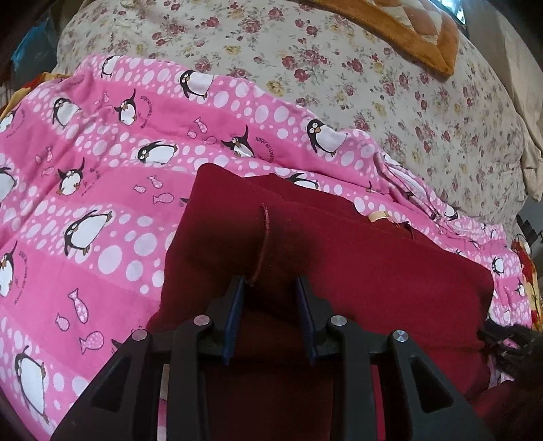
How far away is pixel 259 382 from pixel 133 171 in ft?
0.742

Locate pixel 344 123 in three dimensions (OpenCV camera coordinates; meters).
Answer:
(0.105, -0.150, 0.261)

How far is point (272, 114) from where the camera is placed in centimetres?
23.1

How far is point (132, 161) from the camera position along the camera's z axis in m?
0.203

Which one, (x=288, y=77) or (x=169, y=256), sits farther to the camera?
(x=288, y=77)

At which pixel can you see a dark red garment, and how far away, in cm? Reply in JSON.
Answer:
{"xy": [339, 265], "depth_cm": 13.8}

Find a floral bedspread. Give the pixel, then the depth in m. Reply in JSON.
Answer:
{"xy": [373, 84], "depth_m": 0.252}

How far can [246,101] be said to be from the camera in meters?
0.227

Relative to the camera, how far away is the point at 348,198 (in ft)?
0.879

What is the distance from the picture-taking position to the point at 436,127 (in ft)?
0.940

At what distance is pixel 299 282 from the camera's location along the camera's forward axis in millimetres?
111

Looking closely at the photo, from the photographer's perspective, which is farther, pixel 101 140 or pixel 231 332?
pixel 101 140

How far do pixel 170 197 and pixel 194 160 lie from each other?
0.074m

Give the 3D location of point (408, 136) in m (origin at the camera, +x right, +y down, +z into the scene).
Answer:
(0.230, -0.155, 0.274)

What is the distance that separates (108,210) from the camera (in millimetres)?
138

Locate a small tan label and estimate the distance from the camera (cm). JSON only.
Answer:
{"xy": [378, 215], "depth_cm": 24.1}

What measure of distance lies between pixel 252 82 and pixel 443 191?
1.226 ft

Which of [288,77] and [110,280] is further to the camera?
[288,77]

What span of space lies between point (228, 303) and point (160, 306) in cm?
5.0

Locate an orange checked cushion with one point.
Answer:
(407, 30)

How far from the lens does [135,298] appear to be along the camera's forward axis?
10.6cm

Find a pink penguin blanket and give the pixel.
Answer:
(85,176)
